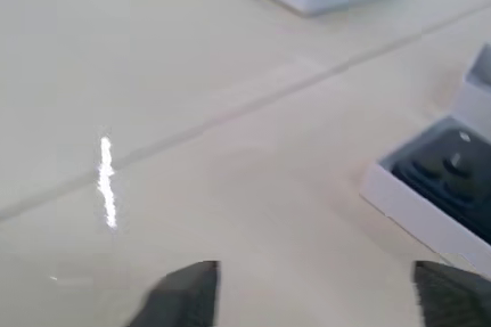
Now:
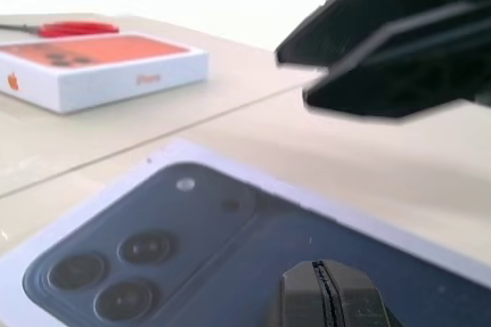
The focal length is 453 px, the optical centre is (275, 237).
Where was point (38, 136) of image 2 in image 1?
[295, 34]
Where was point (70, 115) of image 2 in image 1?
[309, 17]
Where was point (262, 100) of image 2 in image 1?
[451, 24]
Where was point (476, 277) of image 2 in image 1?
out of view
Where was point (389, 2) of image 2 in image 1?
out of view
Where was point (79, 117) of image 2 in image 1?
[315, 20]
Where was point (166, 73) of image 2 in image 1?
out of view
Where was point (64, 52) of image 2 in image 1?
out of view
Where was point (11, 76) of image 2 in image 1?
out of view
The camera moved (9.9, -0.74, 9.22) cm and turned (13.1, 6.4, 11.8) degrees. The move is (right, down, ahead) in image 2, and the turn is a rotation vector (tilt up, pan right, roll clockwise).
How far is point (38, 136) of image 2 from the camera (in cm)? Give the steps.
Same point in image 1: (295, 34)
Lens distortion: small
With the camera's turn undone = (295, 34) rotated by (-13.1, -6.4, -11.8) degrees = (216, 152)
Shift in x = 216 - 38 = 178 px
Pixels from centre = 216 - 275 = -59 px
Depth = (focal length * move right - pixels from centre * move ahead) / shift = (453 * 9.9 - (-59) * 9.22) / 178 = (4484.7 - (-543.98)) / 178 = 5028.68 / 178 = 28.3 cm
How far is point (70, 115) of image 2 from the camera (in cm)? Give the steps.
Same point in image 1: (309, 17)
Lens distortion: small
With the camera's turn undone = (309, 17) rotated by (-13.1, -6.4, -11.8) degrees = (226, 136)
Shift in x = 226 - 70 = 156 px
Pixels from centre = 226 - 275 = -49 px
Depth = (focal length * move right - pixels from centre * move ahead) / shift = (453 * 9.9 - (-49) * 9.22) / 156 = (4484.7 - (-451.78)) / 156 = 4936.48 / 156 = 31.6 cm
